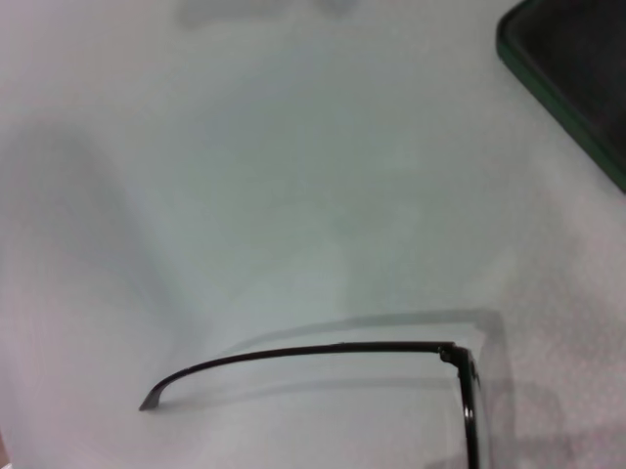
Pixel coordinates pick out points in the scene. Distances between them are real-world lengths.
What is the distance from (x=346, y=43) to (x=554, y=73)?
90 mm

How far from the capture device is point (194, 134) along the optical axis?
27.5 cm

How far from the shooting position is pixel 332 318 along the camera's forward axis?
243 millimetres

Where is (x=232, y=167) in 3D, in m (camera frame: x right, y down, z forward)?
(-0.039, -0.031, 0.266)

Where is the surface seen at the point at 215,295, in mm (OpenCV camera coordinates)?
(-45, 26, 258)

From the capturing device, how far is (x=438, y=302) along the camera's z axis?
232 mm

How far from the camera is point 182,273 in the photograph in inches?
10.39

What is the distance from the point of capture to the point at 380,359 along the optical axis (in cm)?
23.5

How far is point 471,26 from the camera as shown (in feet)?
0.817

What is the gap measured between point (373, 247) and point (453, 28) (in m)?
0.099

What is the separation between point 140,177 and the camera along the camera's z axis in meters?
0.279

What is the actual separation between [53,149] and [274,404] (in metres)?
0.167

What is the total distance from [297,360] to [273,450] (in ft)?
0.122

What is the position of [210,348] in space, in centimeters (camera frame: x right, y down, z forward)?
(-4.7, 4.8, 25.5)

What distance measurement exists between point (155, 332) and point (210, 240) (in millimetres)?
48

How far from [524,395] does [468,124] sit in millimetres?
107

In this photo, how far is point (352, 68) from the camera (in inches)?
10.23

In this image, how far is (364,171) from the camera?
25.0 centimetres
